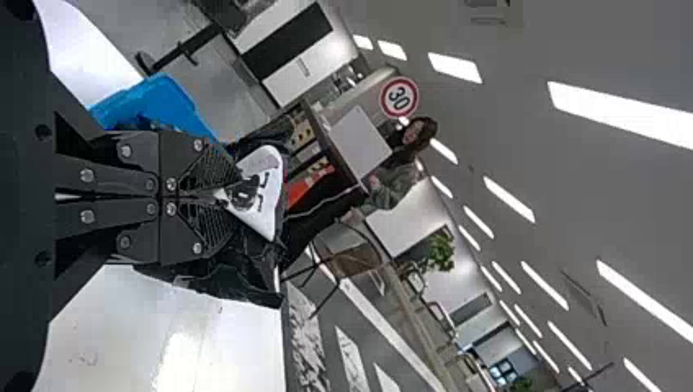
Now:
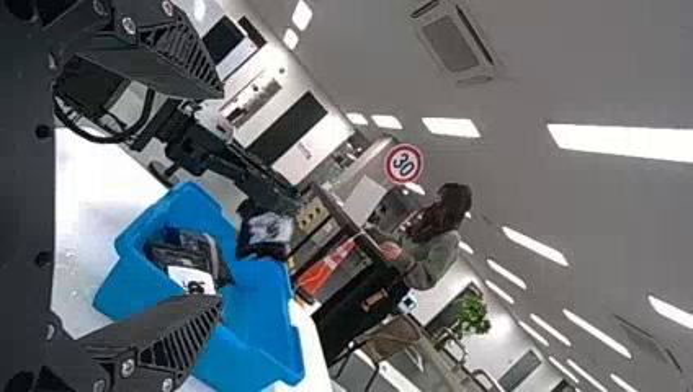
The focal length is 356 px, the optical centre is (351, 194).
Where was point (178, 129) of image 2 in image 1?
moved
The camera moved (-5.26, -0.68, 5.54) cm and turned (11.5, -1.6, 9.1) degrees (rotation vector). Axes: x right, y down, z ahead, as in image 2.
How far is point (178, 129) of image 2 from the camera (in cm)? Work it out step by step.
Same point in image 1: it moved, so can't triangulate
Depth: about 39.1 cm
